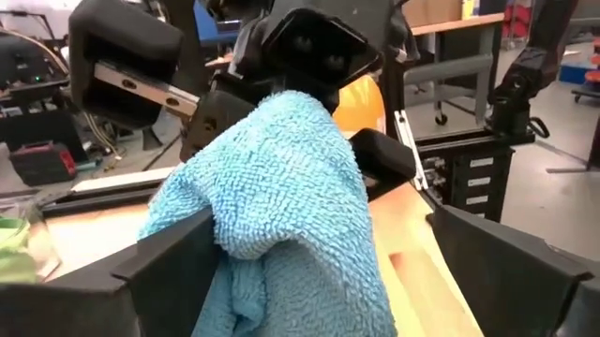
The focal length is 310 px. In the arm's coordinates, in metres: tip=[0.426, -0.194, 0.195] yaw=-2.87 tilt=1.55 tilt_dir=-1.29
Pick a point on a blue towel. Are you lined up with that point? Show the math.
Blue towel: pixel (296, 286)
Going straight down, the gripper lands at: (330, 224)
Error right in the image ≈ -0.012 m
Error up in the image ≈ -0.026 m
Image right, in the arm's axes = (cos(yaw), sin(yaw)) = (cos(-2.87), sin(-2.87)) = (-0.963, -0.268)
Image up, in the arm's axes = (-sin(yaw), cos(yaw)) = (0.268, -0.963)
Move = error right * image right + error up * image up = -0.012 * (-0.963, -0.268) + (-0.026) * (0.268, -0.963) = (0.005, 0.028) m
Goal = tip + move = (0.426, -0.194) + (0.005, 0.028) = (0.431, -0.166) m
Length of the move = sqrt(0.005^2 + 0.028^2) = 0.028 m
Lined up (within 0.02 m)? 0.028 >= 0.02, so no
